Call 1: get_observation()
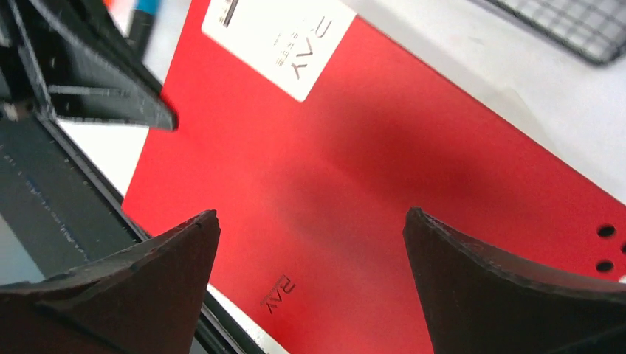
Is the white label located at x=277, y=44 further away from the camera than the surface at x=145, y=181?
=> No.
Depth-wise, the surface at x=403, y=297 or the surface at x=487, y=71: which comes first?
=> The surface at x=403, y=297 sits closer.
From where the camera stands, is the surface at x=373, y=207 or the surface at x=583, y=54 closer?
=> The surface at x=373, y=207 sits closer.
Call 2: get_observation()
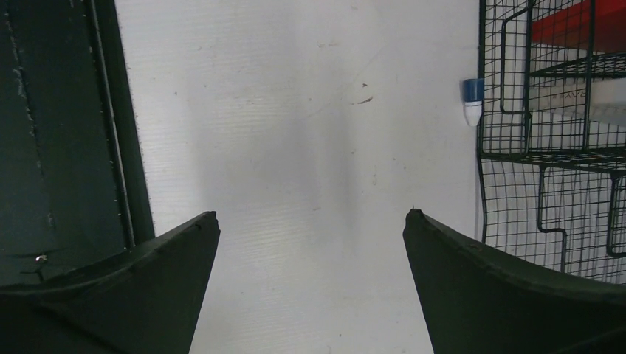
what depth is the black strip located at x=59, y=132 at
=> Its depth is about 29.9 centimetres.
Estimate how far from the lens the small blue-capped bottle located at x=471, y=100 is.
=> About 34.5 centimetres.
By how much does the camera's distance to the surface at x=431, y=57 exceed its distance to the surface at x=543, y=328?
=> Estimated 28.7 centimetres.
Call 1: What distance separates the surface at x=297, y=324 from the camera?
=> It's about 24.9 centimetres away.
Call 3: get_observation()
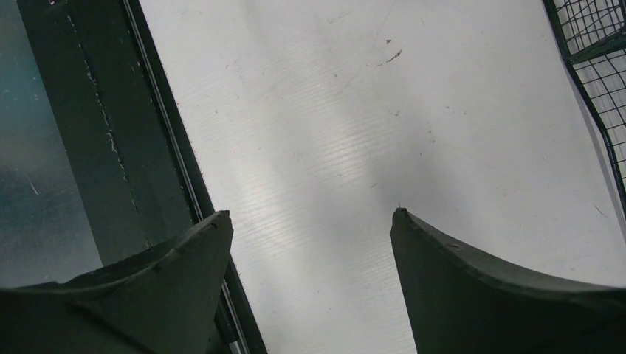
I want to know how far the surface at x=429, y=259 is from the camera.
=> It's 10.0 centimetres away.
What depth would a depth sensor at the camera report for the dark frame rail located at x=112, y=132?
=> I'd estimate 36.8 centimetres.
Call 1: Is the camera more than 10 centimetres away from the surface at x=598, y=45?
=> Yes.
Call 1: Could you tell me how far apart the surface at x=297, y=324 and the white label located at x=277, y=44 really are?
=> Roughly 20.6 centimetres in a straight line.
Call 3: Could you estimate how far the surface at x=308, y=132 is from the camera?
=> 32.7 centimetres or so.
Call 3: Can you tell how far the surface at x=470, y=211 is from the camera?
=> About 30.2 centimetres from the camera.
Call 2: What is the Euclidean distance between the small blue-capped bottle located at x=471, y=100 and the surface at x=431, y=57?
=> I get 6.3 centimetres.
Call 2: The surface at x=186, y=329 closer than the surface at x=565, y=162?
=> Yes.
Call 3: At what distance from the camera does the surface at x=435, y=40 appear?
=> I'd estimate 30.4 centimetres.
